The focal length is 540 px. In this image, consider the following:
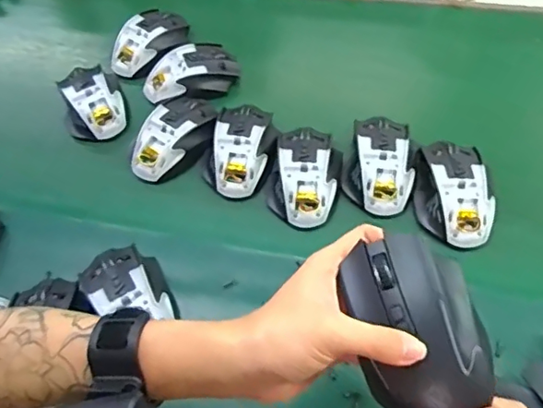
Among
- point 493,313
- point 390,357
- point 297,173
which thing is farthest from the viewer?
point 297,173

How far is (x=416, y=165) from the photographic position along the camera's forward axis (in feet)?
1.87

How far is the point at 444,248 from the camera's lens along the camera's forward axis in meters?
0.53

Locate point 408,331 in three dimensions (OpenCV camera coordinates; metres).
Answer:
(0.076, 0.071, 0.314)

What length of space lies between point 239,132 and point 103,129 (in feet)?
0.55

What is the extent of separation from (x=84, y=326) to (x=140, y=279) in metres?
0.12

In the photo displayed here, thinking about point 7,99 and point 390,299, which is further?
point 7,99

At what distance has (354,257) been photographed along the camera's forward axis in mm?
345

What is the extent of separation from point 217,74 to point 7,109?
26.9 centimetres

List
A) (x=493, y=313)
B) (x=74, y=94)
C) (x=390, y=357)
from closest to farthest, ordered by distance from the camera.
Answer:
(x=390, y=357), (x=493, y=313), (x=74, y=94)

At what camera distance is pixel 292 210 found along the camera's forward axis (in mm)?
544

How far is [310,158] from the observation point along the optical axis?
0.55 metres

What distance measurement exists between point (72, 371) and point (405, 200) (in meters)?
0.35

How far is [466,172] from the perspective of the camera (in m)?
0.54

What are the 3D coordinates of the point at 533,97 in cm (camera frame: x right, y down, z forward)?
(32.8, -13.5, 68.4)

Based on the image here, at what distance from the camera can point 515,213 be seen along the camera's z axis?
56.7cm

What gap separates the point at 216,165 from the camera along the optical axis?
56.4 cm

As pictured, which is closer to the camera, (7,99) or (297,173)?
(297,173)

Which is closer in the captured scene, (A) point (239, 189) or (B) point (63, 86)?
(A) point (239, 189)

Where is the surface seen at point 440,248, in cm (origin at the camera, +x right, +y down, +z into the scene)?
(16.2, 4.2, 53.3)

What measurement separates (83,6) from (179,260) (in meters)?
0.50

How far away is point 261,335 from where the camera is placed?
312mm

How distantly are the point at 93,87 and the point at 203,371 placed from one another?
15.95 inches
